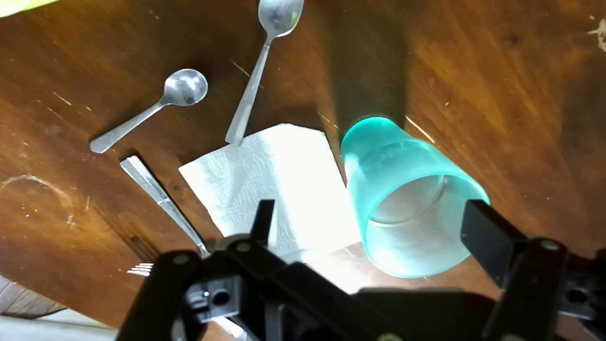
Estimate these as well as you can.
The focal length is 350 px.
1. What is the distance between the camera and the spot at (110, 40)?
11.3 in
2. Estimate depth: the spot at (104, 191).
13.6 in
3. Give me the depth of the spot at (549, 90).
13.7 in
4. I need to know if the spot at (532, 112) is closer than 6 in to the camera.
no
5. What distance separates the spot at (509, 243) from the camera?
5.0 in
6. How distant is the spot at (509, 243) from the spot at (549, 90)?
11.8 in
